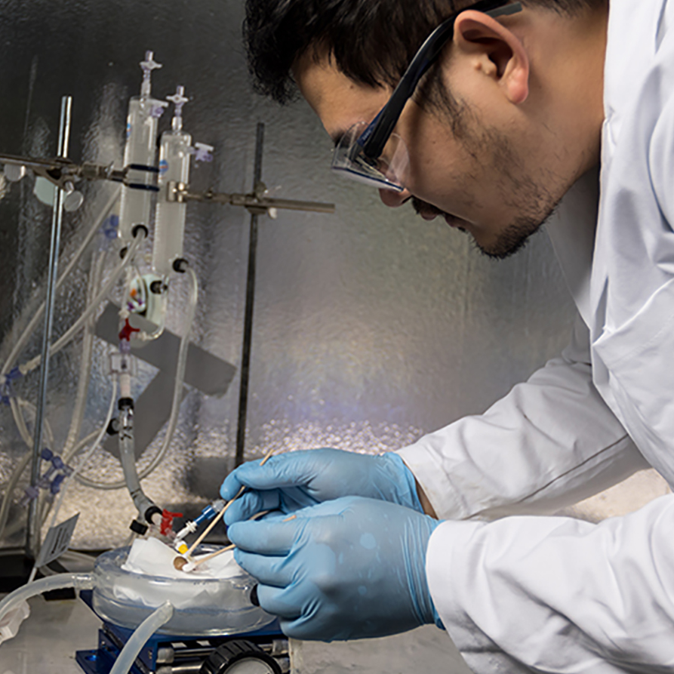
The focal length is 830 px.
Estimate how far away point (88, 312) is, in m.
2.104
